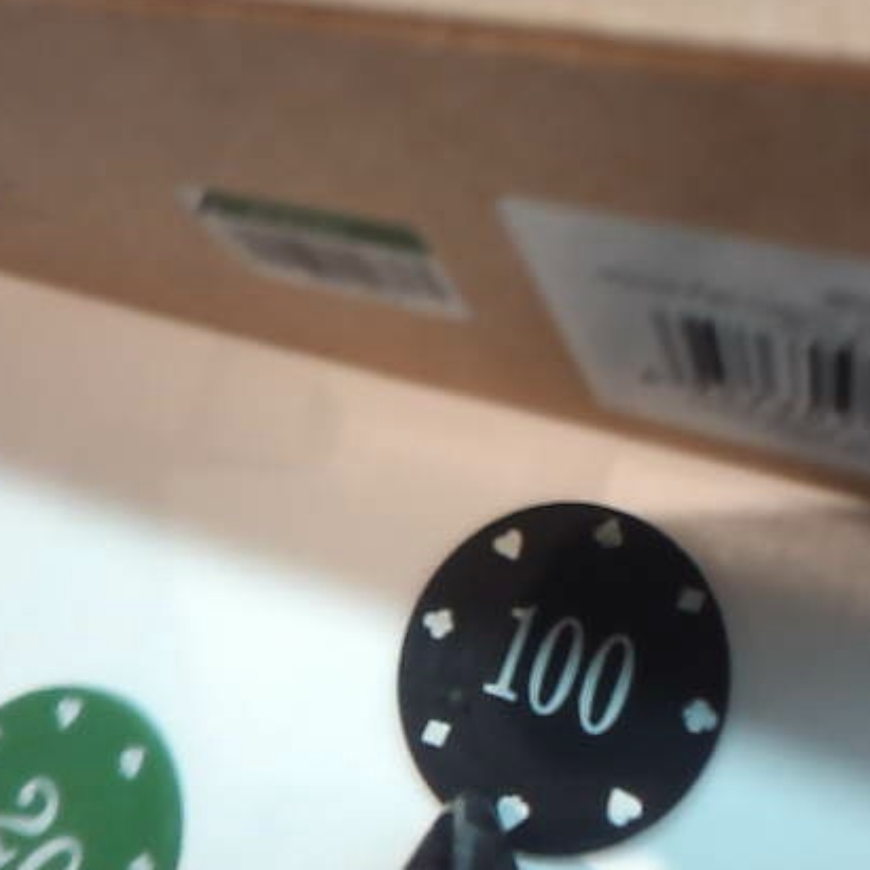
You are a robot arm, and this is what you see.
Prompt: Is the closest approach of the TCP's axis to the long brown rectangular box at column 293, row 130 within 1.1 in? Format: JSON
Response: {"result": false}

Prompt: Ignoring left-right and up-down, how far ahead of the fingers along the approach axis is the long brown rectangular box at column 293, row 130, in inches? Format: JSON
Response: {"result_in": 0.5}

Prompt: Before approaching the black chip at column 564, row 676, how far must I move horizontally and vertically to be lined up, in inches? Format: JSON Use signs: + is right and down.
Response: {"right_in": 0.4, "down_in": -0.1}

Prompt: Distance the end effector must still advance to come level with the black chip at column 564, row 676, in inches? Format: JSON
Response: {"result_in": 0.7}

